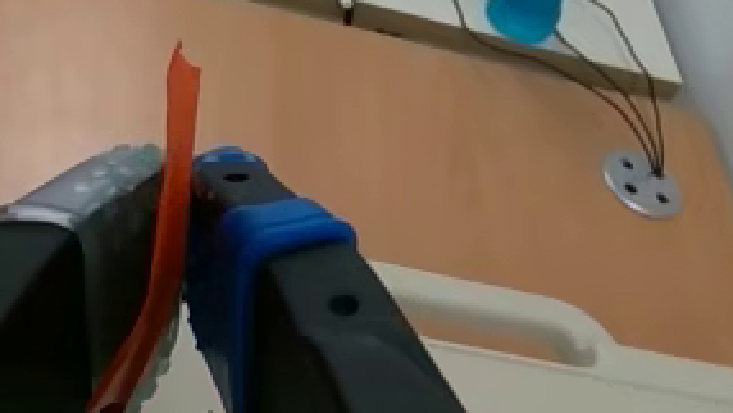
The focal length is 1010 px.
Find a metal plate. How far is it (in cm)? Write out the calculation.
Position in the image: (642, 191)
Edges: (605, 161), (681, 209)
Size in pixels = sqrt((681 - 605)^2 + (209 - 161)^2) = 90 px
Real size: about 7.5 cm
Depth = focal length * real size / size in pixels = 1010 * 7.5 / 90 = 84.2 cm
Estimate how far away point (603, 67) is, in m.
0.94
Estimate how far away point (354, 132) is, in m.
0.80
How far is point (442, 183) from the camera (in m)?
0.79
